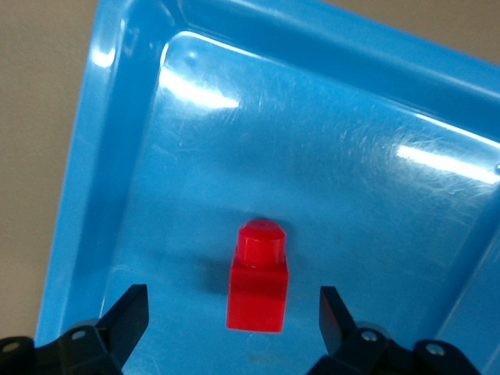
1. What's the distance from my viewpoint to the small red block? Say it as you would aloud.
One hundred fifty-nine millimetres.
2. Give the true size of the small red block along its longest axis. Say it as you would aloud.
Sixty-two millimetres.
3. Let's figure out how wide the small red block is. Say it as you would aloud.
Thirty-one millimetres.
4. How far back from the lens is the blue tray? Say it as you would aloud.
One hundred sixty-eight millimetres.
